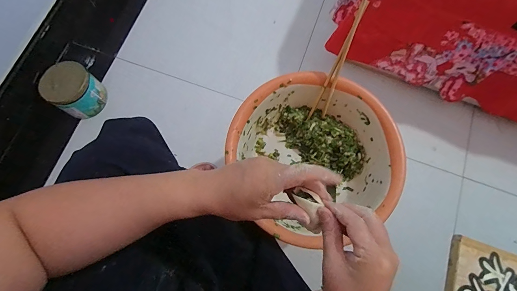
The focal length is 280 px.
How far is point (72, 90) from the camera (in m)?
0.784
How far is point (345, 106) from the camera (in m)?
0.463
